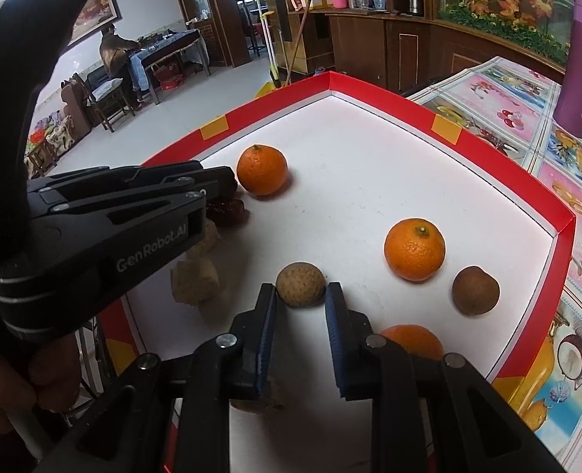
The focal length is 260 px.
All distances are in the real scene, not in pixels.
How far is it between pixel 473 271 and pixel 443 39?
4.613 feet

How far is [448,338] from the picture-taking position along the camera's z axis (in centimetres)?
10.8

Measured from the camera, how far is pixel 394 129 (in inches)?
7.97

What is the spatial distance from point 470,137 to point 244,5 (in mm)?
3971

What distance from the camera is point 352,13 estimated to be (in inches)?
39.74

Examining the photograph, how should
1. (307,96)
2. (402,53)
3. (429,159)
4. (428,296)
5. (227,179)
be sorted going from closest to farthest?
(428,296), (227,179), (429,159), (307,96), (402,53)

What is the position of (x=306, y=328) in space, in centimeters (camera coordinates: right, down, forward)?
(0.7, 4.5, 12.3)

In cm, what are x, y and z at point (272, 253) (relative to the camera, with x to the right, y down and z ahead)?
(-1.1, 1.0, 14.9)

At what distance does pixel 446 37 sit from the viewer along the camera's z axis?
840 millimetres

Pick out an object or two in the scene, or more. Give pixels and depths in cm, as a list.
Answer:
- orange (414, 248): 11.1 cm
- longan (301, 285): 11.8 cm

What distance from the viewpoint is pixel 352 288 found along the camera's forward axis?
0.131 meters

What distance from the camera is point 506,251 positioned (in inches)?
4.95

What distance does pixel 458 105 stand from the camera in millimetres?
232

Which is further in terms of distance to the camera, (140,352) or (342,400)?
(140,352)

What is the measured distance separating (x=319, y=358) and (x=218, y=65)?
164.09 inches

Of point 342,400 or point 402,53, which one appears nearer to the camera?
point 342,400

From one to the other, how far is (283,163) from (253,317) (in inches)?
4.01

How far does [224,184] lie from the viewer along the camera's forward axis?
15.3 centimetres
